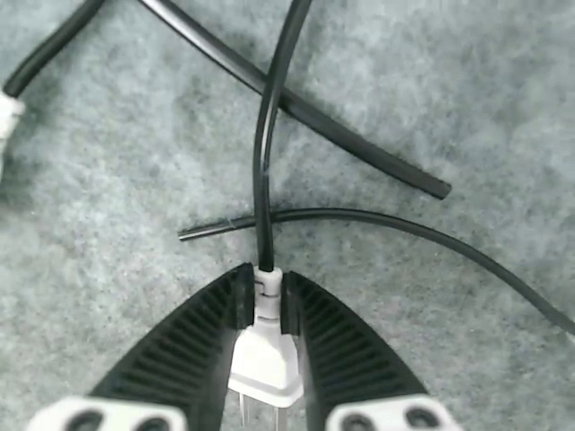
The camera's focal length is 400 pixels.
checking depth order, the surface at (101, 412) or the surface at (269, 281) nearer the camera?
The surface at (101, 412)
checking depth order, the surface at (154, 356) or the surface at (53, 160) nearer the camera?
The surface at (154, 356)
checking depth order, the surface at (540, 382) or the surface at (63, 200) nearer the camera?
The surface at (63, 200)
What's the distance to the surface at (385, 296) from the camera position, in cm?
Approximately 12.9 centimetres
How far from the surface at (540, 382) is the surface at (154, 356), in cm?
Approximately 13.0 centimetres
